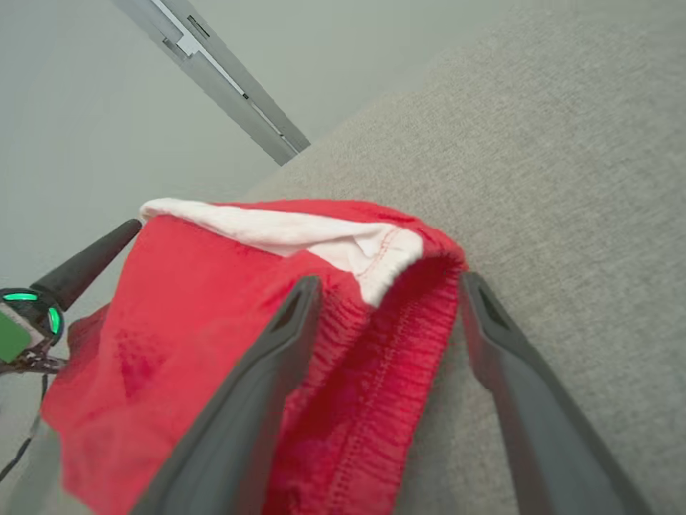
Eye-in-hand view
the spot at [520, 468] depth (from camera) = 6cm.
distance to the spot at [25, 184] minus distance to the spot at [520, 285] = 56cm.
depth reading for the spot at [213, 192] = 70cm.
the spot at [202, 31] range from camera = 53cm.
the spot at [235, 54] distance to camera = 55cm.
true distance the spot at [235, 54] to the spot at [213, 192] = 25cm.
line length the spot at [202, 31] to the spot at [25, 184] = 44cm.
